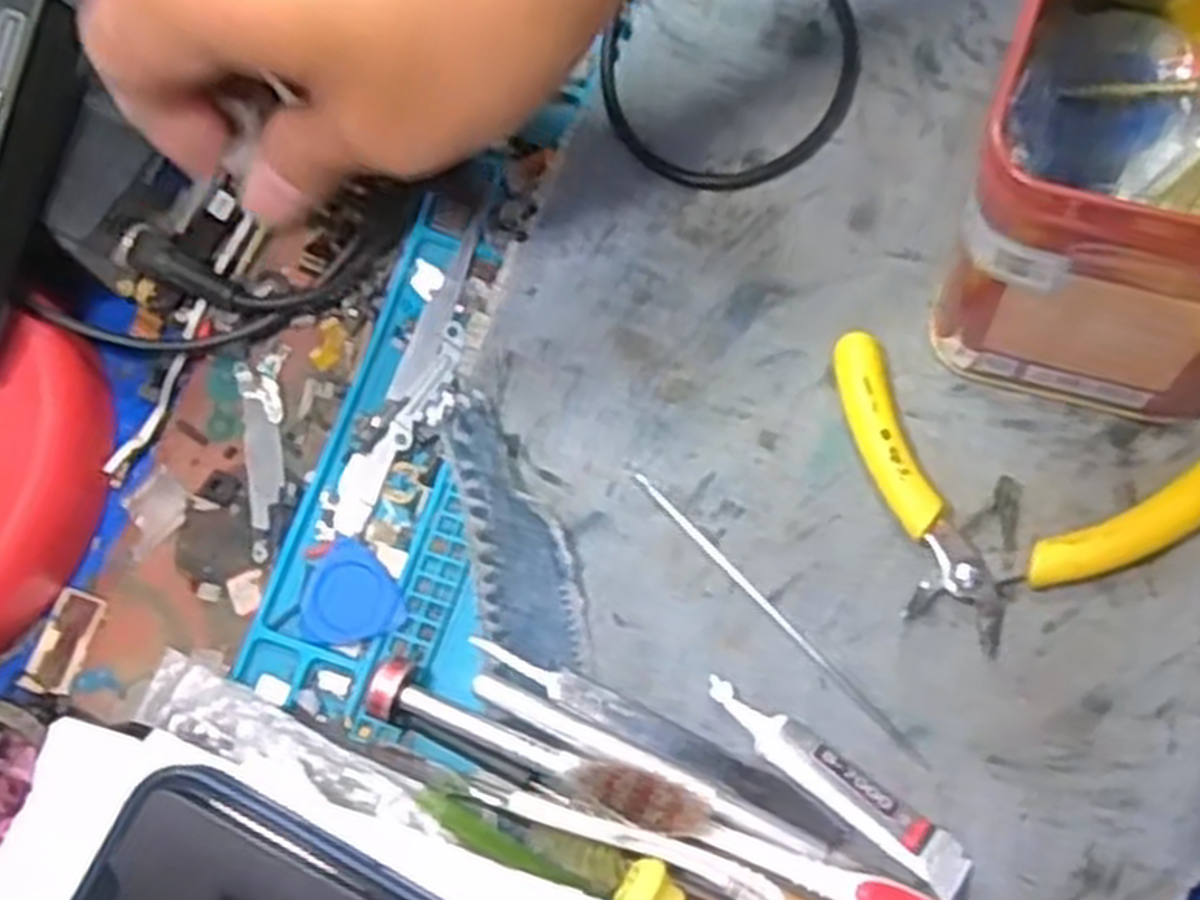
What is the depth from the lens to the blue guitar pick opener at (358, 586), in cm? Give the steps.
Edges: (351, 537), (351, 647)
Real span across the line of sight: about 3.0 cm
Apparent span = 647 - 537 = 110 px
Focal length: about 1170 px
Depth = focal length * real span / apparent span = 1170 * 3.0 / 110 = 31.9 cm
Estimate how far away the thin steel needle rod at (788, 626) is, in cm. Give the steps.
Edges: (632, 472), (924, 763)
Real span across the line of sight: about 10.9 cm
Apparent span = sqrt((924 - 632)^2 + (763 - 472)^2) = 412 px
Depth = focal length * real span / apparent span = 1170 * 10.9 / 412 = 31.0 cm
